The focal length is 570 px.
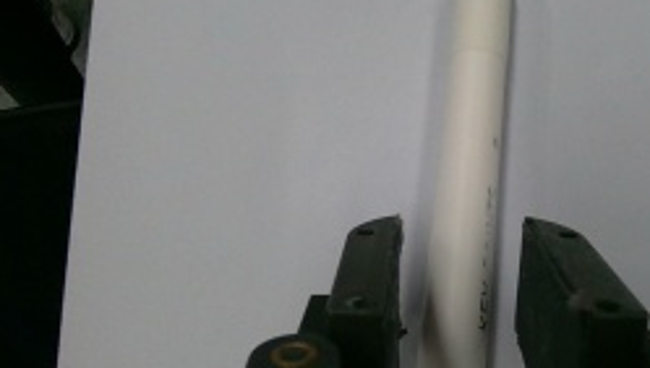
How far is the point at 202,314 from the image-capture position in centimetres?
12.4

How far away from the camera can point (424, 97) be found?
0.430 feet

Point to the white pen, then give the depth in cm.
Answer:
(473,170), 11.1 cm

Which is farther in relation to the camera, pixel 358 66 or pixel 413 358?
pixel 358 66

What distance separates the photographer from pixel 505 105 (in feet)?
0.41

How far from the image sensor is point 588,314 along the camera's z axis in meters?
0.06

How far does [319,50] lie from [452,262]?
0.211ft

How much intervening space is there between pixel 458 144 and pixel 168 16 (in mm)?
85

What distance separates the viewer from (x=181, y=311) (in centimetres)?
12.5

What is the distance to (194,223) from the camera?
0.13 m

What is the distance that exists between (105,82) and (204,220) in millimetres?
47

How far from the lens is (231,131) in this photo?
13.8cm

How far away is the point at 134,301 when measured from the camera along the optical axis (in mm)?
128

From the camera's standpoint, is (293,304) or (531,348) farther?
(293,304)

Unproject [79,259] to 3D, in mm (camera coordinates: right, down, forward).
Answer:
(-54, 17, 134)

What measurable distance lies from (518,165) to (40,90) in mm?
440

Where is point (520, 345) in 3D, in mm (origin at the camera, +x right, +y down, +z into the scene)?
(38, 31, 105)

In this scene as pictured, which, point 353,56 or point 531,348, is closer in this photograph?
point 531,348
